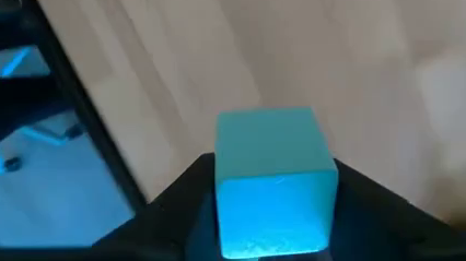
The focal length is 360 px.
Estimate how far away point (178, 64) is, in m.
0.374
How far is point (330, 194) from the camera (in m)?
0.088
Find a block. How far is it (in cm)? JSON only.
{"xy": [276, 171], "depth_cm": 8.5}
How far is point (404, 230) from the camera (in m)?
0.062
